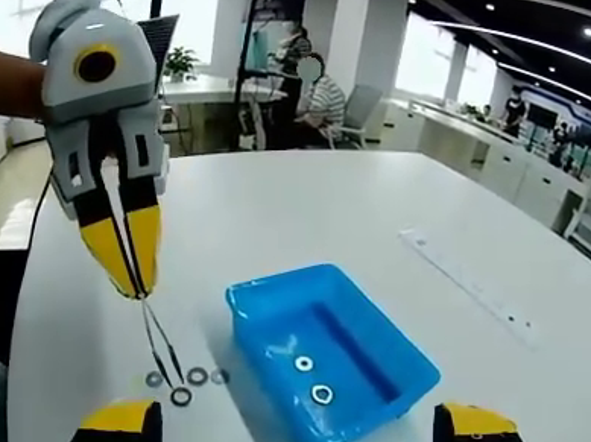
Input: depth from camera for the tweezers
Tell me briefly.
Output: The camera depth at the tweezers is 11 inches.
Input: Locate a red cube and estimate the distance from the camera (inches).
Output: The camera can't see the red cube from here.
